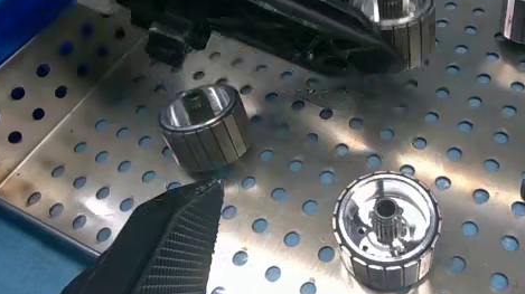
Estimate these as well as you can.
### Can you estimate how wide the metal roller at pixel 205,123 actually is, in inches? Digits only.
1.4

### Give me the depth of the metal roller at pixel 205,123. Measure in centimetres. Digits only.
18.1

